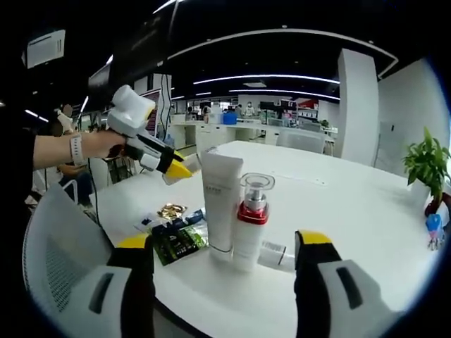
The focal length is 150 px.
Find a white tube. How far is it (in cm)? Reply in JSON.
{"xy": [221, 170], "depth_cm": 17.4}
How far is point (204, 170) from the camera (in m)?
0.19
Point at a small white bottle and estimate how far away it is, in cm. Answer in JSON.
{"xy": [252, 215], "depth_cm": 16.0}
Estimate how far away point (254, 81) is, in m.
4.63
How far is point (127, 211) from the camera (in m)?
0.34
